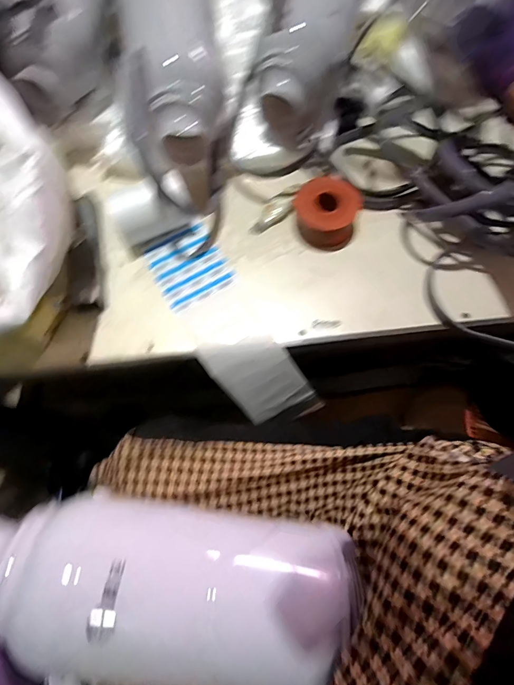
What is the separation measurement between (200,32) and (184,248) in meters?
0.324

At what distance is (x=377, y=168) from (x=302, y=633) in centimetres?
64.7

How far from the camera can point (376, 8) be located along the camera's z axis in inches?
26.61

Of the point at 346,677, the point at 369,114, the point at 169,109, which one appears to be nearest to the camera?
the point at 346,677

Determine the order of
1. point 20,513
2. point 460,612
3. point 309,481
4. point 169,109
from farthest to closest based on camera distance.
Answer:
point 20,513 → point 169,109 → point 309,481 → point 460,612

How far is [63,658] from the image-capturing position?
0.995 ft

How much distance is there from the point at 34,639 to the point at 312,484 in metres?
0.295

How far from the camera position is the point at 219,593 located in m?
0.340

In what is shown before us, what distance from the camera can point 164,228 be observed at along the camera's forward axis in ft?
1.864

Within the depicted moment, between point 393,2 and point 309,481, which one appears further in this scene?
point 393,2

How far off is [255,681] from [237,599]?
0.194 feet

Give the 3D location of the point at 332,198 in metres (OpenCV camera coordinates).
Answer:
(0.115, -0.218, 0.551)

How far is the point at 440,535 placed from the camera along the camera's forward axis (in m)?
0.246

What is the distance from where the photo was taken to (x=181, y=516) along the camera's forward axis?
39.0 centimetres

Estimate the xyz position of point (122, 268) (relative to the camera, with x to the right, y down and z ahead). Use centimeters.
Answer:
(-21.4, -11.8, 57.9)

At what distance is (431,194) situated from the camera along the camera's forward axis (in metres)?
0.529

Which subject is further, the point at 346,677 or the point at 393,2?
the point at 393,2

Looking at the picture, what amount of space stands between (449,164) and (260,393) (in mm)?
420

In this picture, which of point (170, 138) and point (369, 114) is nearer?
point (170, 138)

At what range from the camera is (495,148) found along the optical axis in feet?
1.958

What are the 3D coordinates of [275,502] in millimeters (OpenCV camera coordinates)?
(22, 190, 434)

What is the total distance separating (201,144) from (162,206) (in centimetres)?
10.5

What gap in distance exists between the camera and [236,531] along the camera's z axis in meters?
0.390
